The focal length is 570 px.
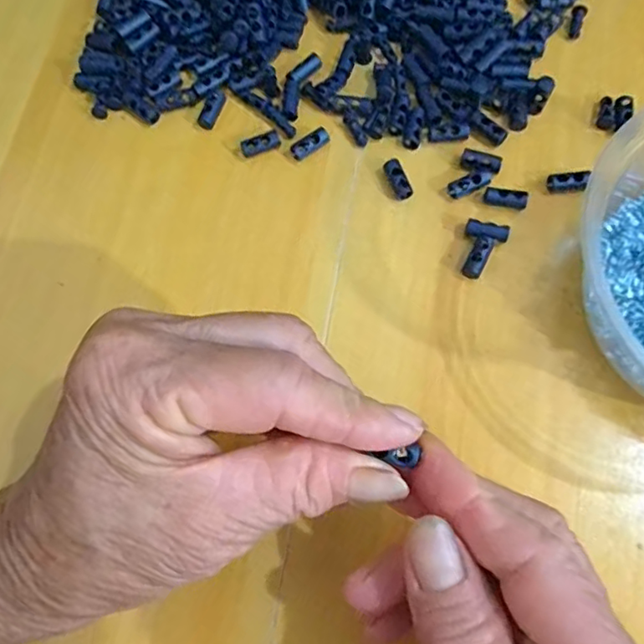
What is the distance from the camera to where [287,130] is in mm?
269

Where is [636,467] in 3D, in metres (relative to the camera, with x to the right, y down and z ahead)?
(0.121, 0.056, 0.219)

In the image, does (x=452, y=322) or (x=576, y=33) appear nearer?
(x=452, y=322)

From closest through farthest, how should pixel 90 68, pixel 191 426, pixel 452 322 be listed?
pixel 191 426
pixel 452 322
pixel 90 68

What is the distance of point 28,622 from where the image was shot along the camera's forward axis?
157 mm

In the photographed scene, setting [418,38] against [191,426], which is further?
[418,38]

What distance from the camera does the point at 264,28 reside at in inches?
10.76

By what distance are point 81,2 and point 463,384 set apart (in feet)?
0.917

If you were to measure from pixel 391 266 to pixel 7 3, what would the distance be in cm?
25.0

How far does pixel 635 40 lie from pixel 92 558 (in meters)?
0.323

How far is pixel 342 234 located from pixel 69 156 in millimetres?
136

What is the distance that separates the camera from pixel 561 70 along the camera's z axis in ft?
0.908

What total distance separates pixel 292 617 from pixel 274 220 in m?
0.161

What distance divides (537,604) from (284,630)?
0.105 metres

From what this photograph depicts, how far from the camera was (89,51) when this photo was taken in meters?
0.276

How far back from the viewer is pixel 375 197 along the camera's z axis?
26.0 cm

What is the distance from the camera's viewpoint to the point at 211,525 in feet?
0.480

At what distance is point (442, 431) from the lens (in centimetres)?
22.8

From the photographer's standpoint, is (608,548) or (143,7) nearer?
(608,548)

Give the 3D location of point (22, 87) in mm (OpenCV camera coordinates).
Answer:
(-149, -117, 284)

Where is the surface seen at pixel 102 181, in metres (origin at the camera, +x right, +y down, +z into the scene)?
(-0.102, -0.065, 0.266)

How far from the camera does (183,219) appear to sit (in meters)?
0.260

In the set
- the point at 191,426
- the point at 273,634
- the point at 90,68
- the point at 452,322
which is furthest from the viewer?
the point at 90,68
